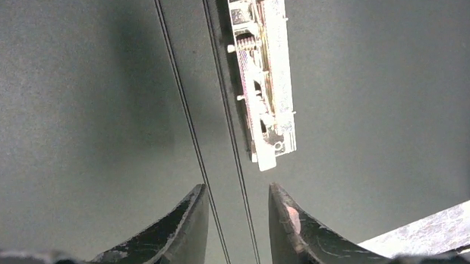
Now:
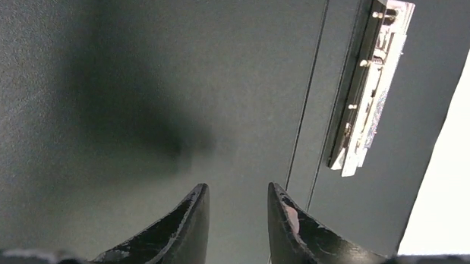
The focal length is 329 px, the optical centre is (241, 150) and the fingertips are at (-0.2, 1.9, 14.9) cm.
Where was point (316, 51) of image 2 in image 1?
[172, 53]
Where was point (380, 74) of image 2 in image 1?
[264, 53]
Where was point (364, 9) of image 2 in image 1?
out of view
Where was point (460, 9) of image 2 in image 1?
out of view
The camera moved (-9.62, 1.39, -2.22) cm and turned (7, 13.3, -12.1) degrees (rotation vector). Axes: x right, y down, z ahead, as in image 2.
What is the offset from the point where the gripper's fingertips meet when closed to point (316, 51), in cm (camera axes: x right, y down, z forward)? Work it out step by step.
Same point in image 1: (172, 53)
Lens distortion: small
Without the rotation = (172, 53) rotated by (-7, -13.3, 12.1) degrees = (110, 69)
Shift in x = 110 - 316 = -206 px
Pixels from centre = 110 - 241 = -131 px
Depth = (focal length × move right - pixels from centre × move ahead) / shift = (329 × (-9.62) - (-131) × (-2.22)) / (-206) = (-3164.98 - 290.82) / (-206) = -3455.8 / (-206) = 16.8 cm
Right of the camera = (x - centre x) × depth / focal length = (316 - 241) × 16.8 / 329 = 3.8 cm
Down from the camera = (y - centre y) × depth / focal length = (51 - 150) × 16.8 / 329 = -5.1 cm
Offset = (right, down, depth) - fingertips = (3.8, -5.1, 16.8) - (-0.2, 1.9, 14.9) = (4.0, -7.0, 1.9) cm
If I closed now, would that point be between the fingertips? no
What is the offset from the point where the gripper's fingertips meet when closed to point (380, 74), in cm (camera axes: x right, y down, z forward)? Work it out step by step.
Same point in image 1: (264, 53)
Lens distortion: small
Without the rotation = (264, 53) rotated by (-7, -13.3, 12.1) degrees = (203, 94)
Shift in x = 203 - 380 = -177 px
Pixels from centre = 203 - 241 = -38 px
Depth = (focal length × move right - pixels from centre × move ahead) / shift = (329 × (-9.62) - (-38) × (-2.22)) / (-177) = (-3164.98 - 84.36) / (-177) = -3249.34 / (-177) = 18.4 cm
Right of the camera = (x - centre x) × depth / focal length = (380 - 241) × 18.4 / 329 = 7.8 cm
Down from the camera = (y - centre y) × depth / focal length = (74 - 150) × 18.4 / 329 = -4.3 cm
Offset = (right, down, depth) - fingertips = (7.8, -4.3, 18.4) - (-0.2, 1.9, 14.9) = (8.0, -6.2, 3.5) cm
If I closed now, would that point be between the fingertips? no
